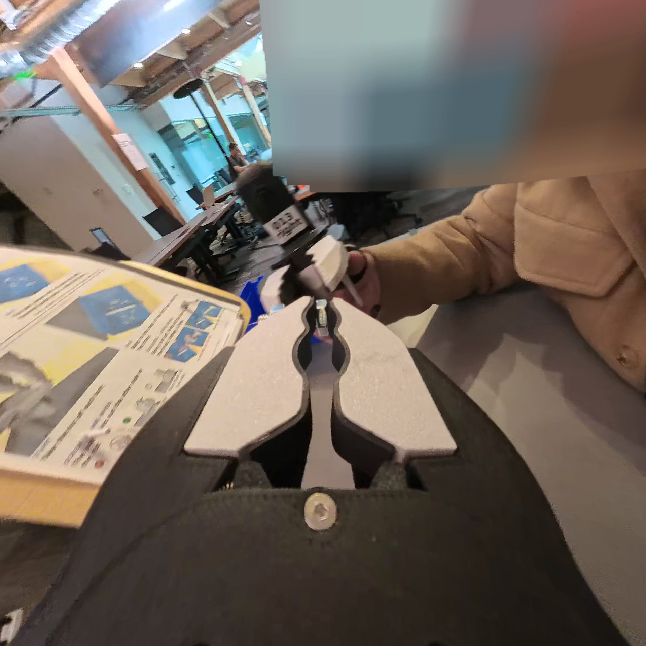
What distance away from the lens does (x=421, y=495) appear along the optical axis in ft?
0.168

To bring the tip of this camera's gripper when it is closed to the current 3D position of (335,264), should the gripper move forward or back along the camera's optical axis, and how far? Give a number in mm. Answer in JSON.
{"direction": "forward", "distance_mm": 49}

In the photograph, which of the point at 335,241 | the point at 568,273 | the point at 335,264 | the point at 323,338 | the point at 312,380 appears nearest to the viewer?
the point at 335,264

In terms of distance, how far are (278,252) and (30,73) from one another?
13.055 ft

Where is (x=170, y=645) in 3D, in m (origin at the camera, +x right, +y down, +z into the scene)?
(-0.020, 0.043, 0.036)

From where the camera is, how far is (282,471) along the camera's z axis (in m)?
0.370

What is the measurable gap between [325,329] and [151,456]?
8.8cm

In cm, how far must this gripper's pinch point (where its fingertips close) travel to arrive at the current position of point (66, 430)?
28.1

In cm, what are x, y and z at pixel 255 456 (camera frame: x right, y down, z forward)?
(-1.6, 3.1, 6.3)

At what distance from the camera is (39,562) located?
1.417 meters

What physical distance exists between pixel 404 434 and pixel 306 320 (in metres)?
0.058

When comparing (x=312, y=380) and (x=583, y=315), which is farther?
(x=312, y=380)

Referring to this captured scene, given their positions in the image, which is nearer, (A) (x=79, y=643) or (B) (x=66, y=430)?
(A) (x=79, y=643)

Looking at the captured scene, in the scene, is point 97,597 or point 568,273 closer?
point 97,597

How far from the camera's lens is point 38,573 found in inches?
53.85

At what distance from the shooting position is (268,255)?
11.651 ft

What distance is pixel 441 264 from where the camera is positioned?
1.214 feet

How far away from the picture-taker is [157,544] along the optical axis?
0.147ft

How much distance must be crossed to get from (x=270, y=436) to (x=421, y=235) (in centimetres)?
39.8

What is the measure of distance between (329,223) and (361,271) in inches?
124.91

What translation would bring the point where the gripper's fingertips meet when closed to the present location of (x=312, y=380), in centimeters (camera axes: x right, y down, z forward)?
(-1.9, 11.8, 36.4)

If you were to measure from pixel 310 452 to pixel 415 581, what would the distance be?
15.54 inches

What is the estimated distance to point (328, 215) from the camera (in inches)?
123.21

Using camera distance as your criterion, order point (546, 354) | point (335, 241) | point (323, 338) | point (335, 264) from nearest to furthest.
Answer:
1. point (335, 264)
2. point (335, 241)
3. point (546, 354)
4. point (323, 338)

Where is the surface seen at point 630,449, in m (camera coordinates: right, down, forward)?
(0.303, 0.124, 0.267)

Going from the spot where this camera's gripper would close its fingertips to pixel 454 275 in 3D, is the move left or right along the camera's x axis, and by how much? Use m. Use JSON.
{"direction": "right", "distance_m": 0.184}

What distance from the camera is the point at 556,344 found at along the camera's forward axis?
373 mm
